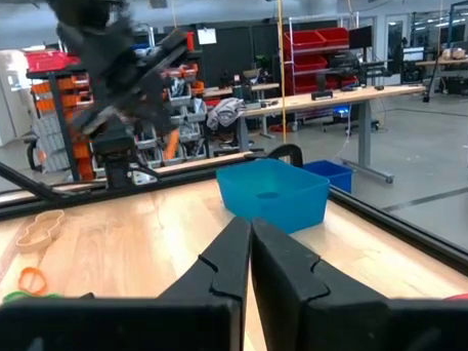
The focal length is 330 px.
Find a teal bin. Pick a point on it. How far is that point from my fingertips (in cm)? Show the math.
Where the fingertips would meet: at (246, 230), depth ~ 10.9 cm
Teal bin: at (292, 203), depth ~ 48.2 cm
Ahead = object depth - fingertip depth = 48.2 - 10.9 = 37.3 cm
Right of the fingertips ~ 10.4 cm
Down from the fingertips ~ 2.5 cm
Distance = sqrt(ahead**2 + right**2 + down**2) = sqrt(37.3**2 + 10.4**2 + 2.5**2) = 38.8 cm
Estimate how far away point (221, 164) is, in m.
0.836
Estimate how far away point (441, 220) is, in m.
2.106
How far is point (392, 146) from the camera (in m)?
3.763
